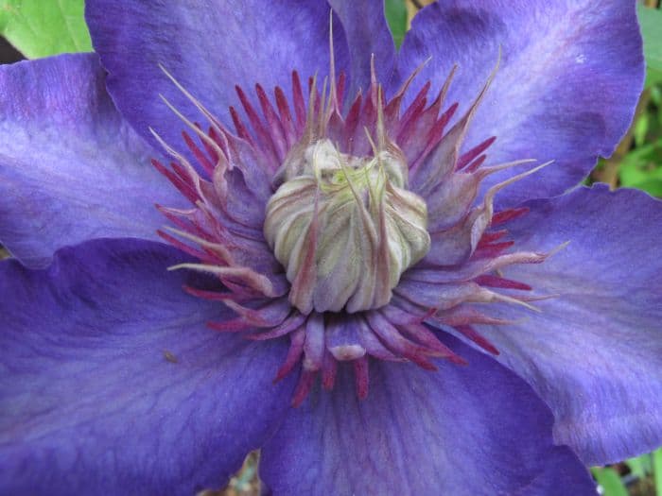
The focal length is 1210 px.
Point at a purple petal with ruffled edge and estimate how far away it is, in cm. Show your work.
Pixel: (593, 319)
Edge pixels: (585, 189), (602, 463)
Apparent size = sqrt((602 - 585)^2 + (463 - 189)^2) = 275 px
Real size ≈ 4.0 cm
Depth = focal length * real size / apparent size = 1210 * 4.0 / 275 = 17.6 cm
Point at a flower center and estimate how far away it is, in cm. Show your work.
Pixel: (346, 227)
Edge pixels: (153, 162), (542, 295)
Apparent size = sqrt((542 - 153)^2 + (295 - 162)^2) = 411 px
Real size ≈ 5.7 cm
Depth = focal length * real size / apparent size = 1210 * 5.7 / 411 = 16.8 cm
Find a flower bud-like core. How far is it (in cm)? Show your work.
Pixel: (345, 228)
Edge pixels: (343, 154), (347, 311)
Apparent size = sqrt((347 - 343)^2 + (311 - 154)^2) = 157 px
Real size ≈ 2.1 cm
Depth = focal length * real size / apparent size = 1210 * 2.1 / 157 = 16.2 cm
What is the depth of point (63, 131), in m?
0.175
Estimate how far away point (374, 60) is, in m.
0.189
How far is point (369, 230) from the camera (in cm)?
15.9
